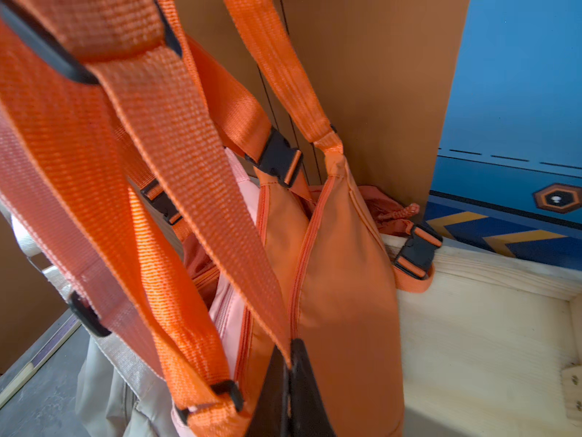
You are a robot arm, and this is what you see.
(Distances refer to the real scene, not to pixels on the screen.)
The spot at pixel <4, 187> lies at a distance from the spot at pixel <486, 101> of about 38 cm.
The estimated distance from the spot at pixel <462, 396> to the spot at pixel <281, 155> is 33 cm.
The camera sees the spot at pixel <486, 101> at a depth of 26 cm.
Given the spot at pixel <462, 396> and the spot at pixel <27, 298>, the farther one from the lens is the spot at pixel <27, 298>.
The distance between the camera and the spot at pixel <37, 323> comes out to 54 cm.
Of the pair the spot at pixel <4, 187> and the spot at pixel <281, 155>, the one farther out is the spot at pixel <281, 155>.
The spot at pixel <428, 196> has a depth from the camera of 39 cm.
